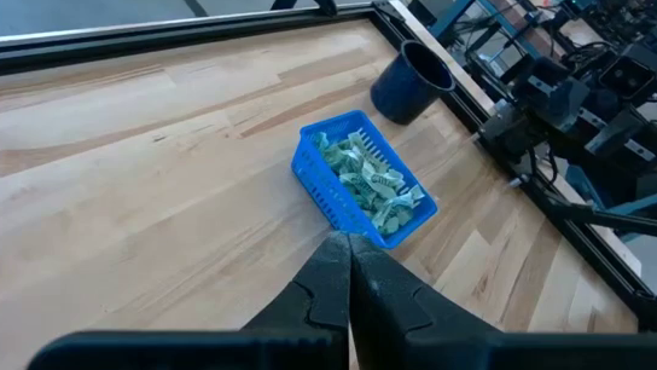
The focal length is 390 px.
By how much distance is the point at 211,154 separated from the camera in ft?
1.287

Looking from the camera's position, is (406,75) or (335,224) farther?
(406,75)

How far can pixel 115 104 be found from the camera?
365 millimetres

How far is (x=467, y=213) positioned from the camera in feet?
1.992

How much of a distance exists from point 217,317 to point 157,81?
25.2cm

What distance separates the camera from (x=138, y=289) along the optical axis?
0.292m

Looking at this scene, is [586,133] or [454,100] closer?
[586,133]

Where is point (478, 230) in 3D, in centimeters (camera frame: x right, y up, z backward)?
(22.7, -6.9, -59.9)

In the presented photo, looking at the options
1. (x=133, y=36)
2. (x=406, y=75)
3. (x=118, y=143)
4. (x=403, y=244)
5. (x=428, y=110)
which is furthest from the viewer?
(x=428, y=110)

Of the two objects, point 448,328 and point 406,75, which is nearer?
point 448,328

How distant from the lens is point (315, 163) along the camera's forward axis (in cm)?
40.3

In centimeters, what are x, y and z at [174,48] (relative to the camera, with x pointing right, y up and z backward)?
(-17.8, 15.7, -44.5)

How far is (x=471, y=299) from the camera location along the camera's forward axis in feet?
1.639

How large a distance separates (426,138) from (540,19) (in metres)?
1.573

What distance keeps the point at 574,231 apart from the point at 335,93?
1.797 ft

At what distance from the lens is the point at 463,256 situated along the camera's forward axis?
53.8 cm

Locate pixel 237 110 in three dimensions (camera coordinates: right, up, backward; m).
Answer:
(-0.104, 0.084, -0.442)

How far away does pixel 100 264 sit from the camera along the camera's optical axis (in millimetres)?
287

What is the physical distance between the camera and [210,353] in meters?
0.034

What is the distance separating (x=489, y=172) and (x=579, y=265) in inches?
9.20

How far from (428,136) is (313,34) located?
0.254m

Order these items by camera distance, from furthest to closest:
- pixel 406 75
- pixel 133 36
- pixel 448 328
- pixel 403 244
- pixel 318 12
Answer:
pixel 318 12, pixel 406 75, pixel 403 244, pixel 133 36, pixel 448 328

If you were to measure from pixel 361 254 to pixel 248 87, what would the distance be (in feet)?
1.367
